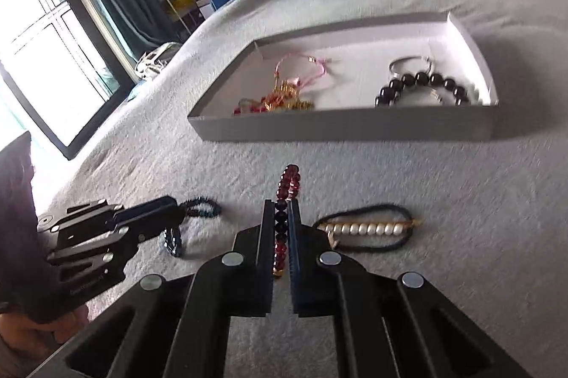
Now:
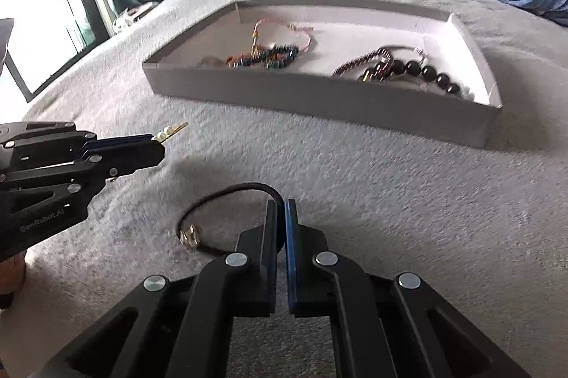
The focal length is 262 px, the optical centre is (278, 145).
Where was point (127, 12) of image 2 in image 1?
[146, 56]
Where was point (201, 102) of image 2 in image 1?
[248, 143]
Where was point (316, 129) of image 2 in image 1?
[349, 152]
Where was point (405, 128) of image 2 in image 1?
[421, 137]
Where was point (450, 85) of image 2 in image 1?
[456, 88]
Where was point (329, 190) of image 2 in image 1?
[366, 202]
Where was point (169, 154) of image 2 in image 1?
[229, 194]
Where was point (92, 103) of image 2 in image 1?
[144, 155]
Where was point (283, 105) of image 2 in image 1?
[318, 136]
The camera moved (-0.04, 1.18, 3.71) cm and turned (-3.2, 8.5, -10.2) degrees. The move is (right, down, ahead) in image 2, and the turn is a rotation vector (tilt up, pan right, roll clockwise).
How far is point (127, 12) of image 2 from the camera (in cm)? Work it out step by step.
Match in image 1: (146, 56)
Lens distortion: too large to triangulate
Depth ≈ 141.6 cm
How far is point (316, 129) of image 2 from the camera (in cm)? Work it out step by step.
Match in image 1: (349, 152)
Lens distortion: small
With the camera's turn undone = (349, 152) rotated by (3.2, -8.5, 10.2) degrees = (308, 146)
Shift in y = 146 - 129 = 17 px
Pixels from centre = 146 - 145 = 1 px
Depth = (focal length * move down - pixels from centre * move ahead) / shift = (262 * 1.18 - 1 * 3.71) / 17 = (309.16 - 3.71) / 17 = 305.45 / 17 = 18.0 cm
